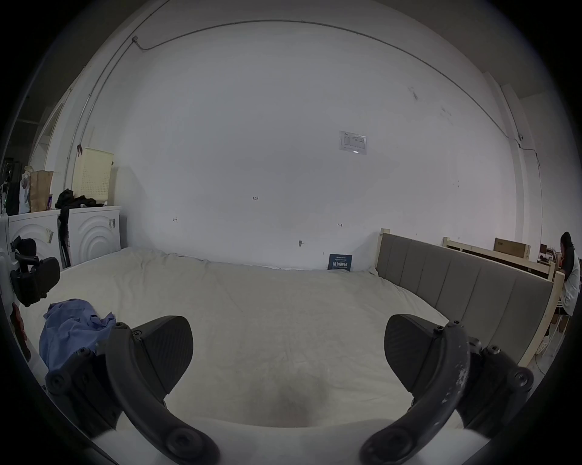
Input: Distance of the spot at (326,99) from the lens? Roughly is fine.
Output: Approximately 109 centimeters
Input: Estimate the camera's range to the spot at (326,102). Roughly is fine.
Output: Approximately 109 centimeters
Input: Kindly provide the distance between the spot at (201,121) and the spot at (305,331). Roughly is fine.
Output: Approximately 155 centimeters
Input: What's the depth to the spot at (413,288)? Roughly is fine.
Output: Approximately 71 centimeters
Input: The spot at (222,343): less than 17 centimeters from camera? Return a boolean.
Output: False
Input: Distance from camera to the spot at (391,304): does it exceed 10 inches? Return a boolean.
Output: True
